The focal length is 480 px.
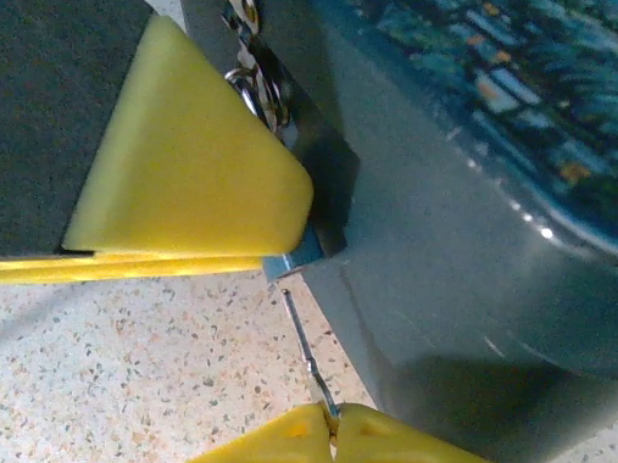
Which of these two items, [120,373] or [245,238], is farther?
[120,373]

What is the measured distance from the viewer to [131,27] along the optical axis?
0.211 feet

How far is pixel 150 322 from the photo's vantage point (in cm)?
19.8

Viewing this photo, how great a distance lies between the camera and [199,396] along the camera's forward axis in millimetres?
173

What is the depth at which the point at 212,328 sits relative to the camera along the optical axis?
0.186 metres

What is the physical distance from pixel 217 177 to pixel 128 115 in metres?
0.016

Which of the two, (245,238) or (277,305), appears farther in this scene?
(277,305)

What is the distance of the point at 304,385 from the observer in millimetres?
161

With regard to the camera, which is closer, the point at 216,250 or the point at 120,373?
the point at 216,250

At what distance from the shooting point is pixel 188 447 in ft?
0.538

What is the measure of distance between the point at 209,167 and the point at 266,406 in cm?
11.3

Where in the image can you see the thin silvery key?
(306, 350)

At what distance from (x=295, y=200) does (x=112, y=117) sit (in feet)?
0.114

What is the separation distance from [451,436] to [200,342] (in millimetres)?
120

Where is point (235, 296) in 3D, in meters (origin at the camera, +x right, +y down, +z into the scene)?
(-0.029, 0.026, 0.189)

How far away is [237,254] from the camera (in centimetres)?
8.0

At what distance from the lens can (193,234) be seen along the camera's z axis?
0.072m

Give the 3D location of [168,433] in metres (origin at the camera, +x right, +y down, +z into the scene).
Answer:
(-0.050, 0.073, 0.169)
